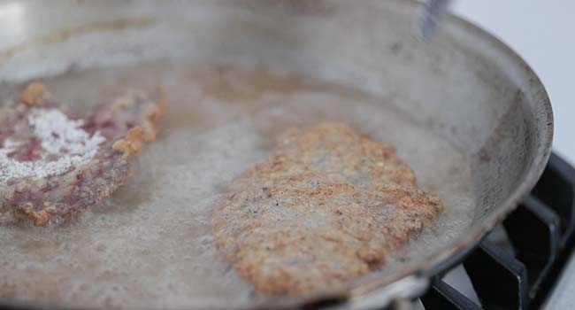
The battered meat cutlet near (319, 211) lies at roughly 52.3 cm from the camera.
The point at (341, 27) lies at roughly 68.6 cm from the camera.
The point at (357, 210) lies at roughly 52.5 cm from the camera.
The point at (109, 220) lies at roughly 55.0 cm from the camera.
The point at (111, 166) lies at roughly 57.0 cm from the camera.
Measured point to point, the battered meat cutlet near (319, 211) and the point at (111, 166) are 12.8 cm apart.
